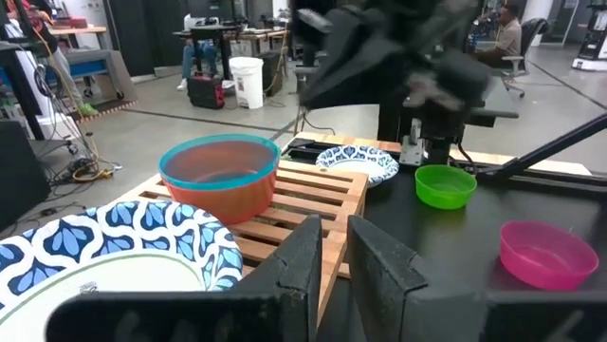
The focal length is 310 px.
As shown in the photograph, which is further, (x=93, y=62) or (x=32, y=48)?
(x=93, y=62)

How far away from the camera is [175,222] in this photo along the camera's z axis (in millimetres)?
245

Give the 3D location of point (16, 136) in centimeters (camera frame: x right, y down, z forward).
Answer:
(-191.0, -25.0, 200.4)

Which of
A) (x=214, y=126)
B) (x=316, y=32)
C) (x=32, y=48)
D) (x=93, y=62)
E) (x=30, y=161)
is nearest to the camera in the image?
(x=316, y=32)

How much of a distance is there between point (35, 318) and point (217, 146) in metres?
0.210

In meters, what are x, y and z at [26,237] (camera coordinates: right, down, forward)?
(-0.201, 0.046, 0.218)

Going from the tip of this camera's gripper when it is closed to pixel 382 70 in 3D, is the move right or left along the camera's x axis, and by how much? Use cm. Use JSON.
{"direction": "right", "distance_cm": 4.7}

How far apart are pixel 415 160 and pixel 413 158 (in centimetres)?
1.2

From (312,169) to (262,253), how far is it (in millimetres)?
162

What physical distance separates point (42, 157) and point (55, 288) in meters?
3.237

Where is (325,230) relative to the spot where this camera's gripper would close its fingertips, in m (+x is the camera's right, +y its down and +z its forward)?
(0.009, 0.034, 0.185)

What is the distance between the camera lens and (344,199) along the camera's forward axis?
338 millimetres

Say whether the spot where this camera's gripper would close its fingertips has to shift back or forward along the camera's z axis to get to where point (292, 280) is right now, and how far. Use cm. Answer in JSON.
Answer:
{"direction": "back", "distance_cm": 4.8}

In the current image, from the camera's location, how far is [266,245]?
276 millimetres

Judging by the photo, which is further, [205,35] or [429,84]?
[205,35]

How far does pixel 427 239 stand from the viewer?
52.8 centimetres

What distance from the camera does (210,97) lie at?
4.079 m

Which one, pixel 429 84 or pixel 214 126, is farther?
pixel 214 126

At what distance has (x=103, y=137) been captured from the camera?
3.260 meters

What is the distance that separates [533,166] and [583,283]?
15.04 inches

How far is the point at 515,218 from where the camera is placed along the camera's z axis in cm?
57.9

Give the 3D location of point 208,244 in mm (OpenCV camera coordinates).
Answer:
(-71, 51, 221)

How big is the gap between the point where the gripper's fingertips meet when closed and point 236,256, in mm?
114

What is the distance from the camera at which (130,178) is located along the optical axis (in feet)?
8.180

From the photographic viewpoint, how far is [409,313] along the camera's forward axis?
2.24 inches

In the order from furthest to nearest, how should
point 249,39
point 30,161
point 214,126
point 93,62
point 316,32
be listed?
point 249,39 > point 93,62 > point 214,126 > point 30,161 > point 316,32

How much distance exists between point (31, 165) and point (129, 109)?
2185mm
